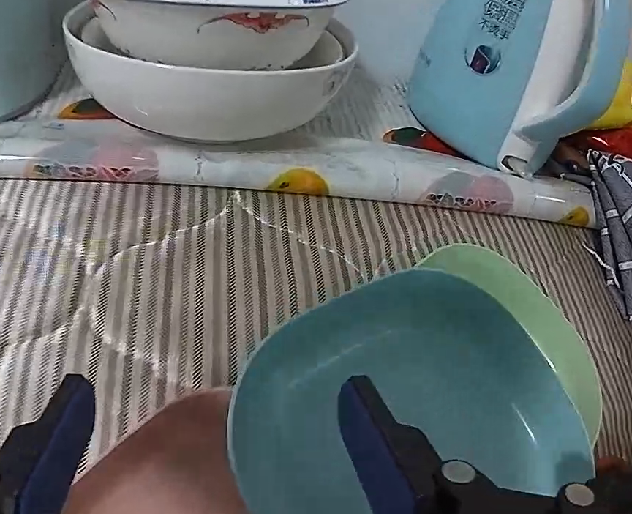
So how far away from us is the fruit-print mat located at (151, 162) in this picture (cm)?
Around 23.7 centimetres.
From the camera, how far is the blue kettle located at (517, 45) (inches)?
Depth: 10.9 inches.
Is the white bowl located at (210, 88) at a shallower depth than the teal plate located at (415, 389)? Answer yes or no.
No
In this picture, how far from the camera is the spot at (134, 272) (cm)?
21.2 centimetres from the camera.
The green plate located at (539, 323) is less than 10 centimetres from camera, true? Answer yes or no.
No
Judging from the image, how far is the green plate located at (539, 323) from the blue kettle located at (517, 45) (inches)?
7.5 inches
